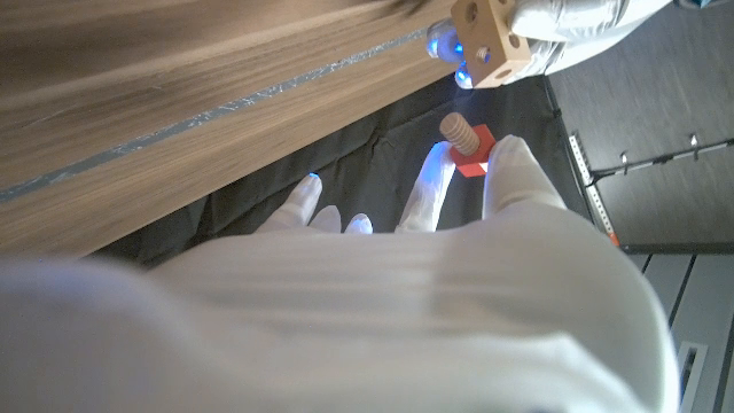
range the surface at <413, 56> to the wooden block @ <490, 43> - 282 mm
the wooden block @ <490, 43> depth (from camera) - 174 mm
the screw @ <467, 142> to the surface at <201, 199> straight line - 480 mm
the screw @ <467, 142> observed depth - 121 mm
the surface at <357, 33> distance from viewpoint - 259 mm
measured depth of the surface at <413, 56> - 422 mm
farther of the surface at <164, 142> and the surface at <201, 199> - the surface at <201, 199>
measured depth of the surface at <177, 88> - 187 mm
